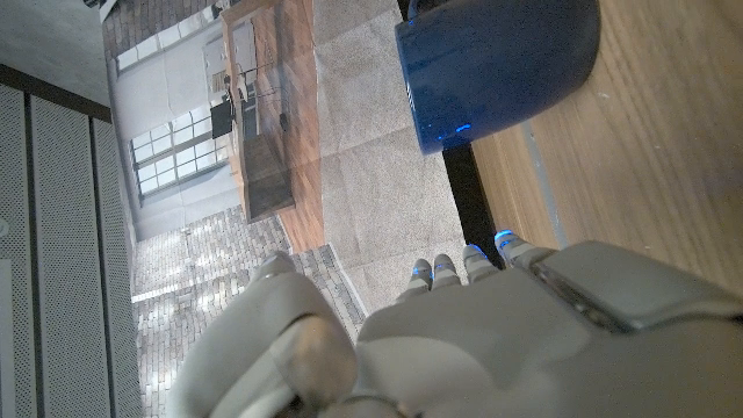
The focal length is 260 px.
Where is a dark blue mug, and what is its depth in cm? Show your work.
Position in the image: (499, 64)
Edge pixels: (407, 85), (599, 37)
Size in pixels = sqrt((599 - 407)^2 + (85 - 37)^2) = 198 px
Real size: about 10.6 cm
Depth = focal length * real size / size in pixels = 260 * 10.6 / 198 = 13.9 cm
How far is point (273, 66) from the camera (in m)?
0.585
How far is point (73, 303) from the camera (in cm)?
102.1
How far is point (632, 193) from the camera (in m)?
0.144
